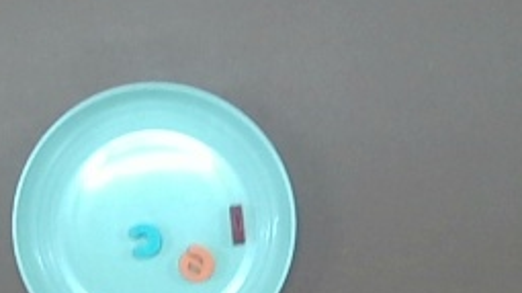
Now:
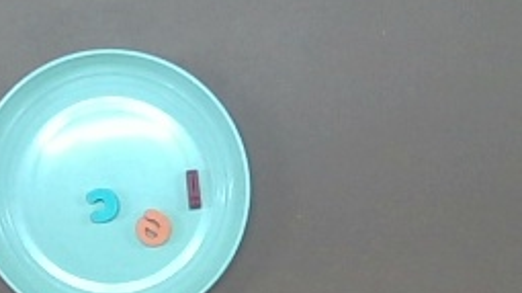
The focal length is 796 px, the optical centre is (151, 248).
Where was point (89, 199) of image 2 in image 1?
[130, 235]
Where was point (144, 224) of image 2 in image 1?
[187, 260]
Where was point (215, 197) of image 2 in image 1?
[260, 233]
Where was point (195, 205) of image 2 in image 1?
[239, 241]
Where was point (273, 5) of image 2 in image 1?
[317, 38]
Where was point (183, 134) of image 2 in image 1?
[227, 168]
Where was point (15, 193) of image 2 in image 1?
[57, 228]
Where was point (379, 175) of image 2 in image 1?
[427, 209]
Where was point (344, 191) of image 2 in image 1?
[392, 226]
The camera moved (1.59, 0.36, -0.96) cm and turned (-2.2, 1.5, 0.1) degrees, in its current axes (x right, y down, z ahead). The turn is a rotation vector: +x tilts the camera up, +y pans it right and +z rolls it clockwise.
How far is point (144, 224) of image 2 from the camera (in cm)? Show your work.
Match in image 1: (187, 260)
Lens distortion: small
With the camera's turn undone = (187, 260) rotated by (2.2, -1.5, -0.1) degrees = (166, 229)
Parallax in x = 166 − 144 = 22 px
Pixels from centre = 166 − 151 = 15 px
Depth = (focal length × move right − pixels from centre × move ahead) ÷ parallax = (796 × 1.59 − 15 × (-0.96)) ÷ 22 = (1265.64 − (-14.4)) ÷ 22 = 1280.04 ÷ 22 = 58.2 cm
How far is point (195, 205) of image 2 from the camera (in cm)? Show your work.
Match in image 1: (239, 241)
Lens distortion: small
With the camera's turn undone = (239, 241) rotated by (2.2, -1.5, -0.1) degrees = (218, 210)
Parallax in x = 218 − 195 = 23 px
Pixels from centre = 218 − 151 = 67 px
Depth = (focal length × move right − pixels from centre × move ahead) ÷ parallax = (796 × 1.59 − 67 × (-0.96)) ÷ 23 = (1265.64 − (-64.32)) ÷ 23 = 1329.96 ÷ 23 = 57.8 cm
